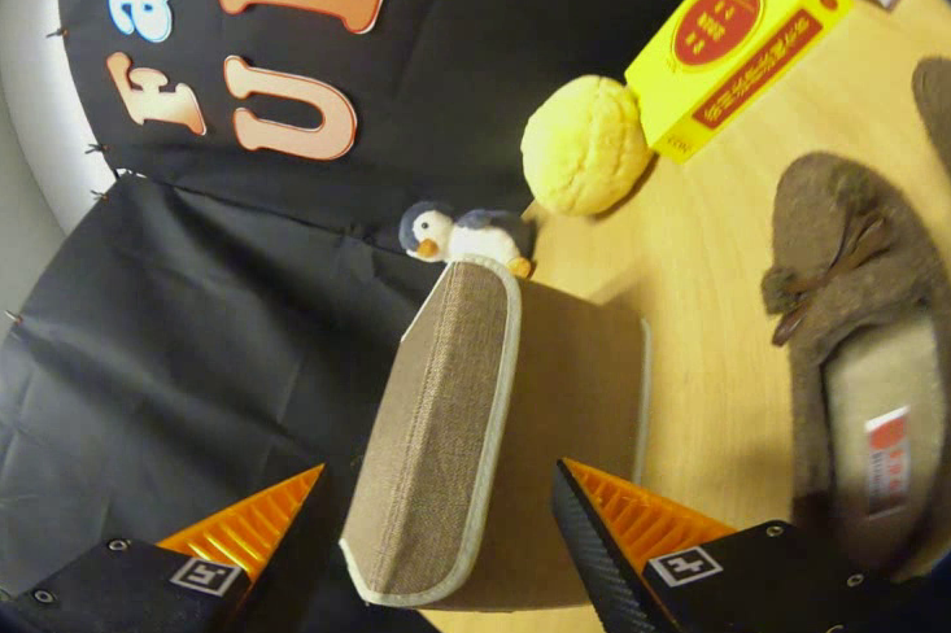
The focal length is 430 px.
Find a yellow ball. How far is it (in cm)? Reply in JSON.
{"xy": [585, 153], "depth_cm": 35.2}
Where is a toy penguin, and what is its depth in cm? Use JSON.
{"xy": [441, 238], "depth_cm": 62.6}
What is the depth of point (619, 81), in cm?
52.7
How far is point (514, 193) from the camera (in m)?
0.857
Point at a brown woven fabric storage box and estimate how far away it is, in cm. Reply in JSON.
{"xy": [517, 380], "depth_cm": 24.8}
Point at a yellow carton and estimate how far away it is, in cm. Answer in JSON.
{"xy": [724, 34], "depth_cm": 22.8}
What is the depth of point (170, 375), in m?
0.878
